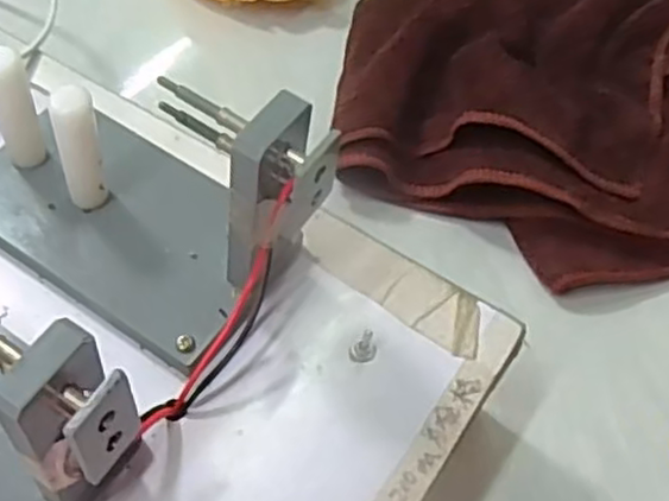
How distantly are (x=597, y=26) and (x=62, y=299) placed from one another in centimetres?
30.7

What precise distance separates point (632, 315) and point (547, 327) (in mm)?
42

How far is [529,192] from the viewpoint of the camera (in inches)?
15.40

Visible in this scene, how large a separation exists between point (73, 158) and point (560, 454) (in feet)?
0.758

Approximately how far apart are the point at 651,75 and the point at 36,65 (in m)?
0.295

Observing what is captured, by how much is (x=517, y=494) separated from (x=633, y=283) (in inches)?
4.91

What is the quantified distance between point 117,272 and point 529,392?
18.8 cm

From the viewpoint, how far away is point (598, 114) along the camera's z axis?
0.404 metres

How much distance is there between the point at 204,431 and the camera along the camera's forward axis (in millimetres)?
265

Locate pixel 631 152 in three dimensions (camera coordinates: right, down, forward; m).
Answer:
(0.135, -0.044, 0.403)

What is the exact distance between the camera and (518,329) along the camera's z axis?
0.993ft

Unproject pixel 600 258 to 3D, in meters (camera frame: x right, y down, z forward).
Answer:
(0.121, 0.005, 0.397)

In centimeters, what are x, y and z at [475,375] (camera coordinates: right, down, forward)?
(4.8, 4.4, 29.0)

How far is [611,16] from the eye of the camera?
0.447 metres

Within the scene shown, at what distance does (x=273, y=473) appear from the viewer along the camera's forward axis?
26.0 centimetres

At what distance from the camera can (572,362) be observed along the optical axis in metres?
0.378

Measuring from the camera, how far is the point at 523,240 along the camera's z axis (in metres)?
0.403

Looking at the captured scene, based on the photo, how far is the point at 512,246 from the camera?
0.409 m
